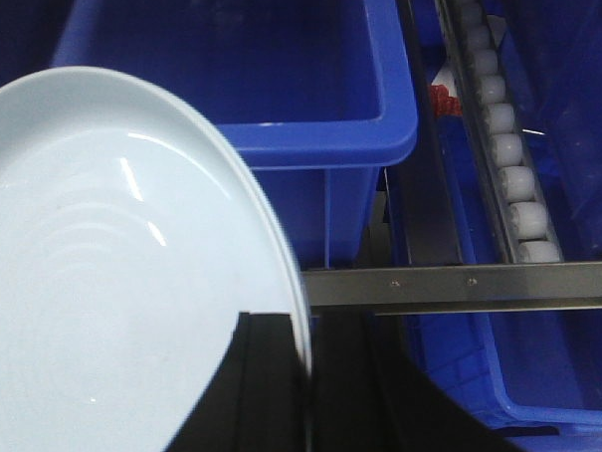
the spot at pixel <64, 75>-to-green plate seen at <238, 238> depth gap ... no green plate visible
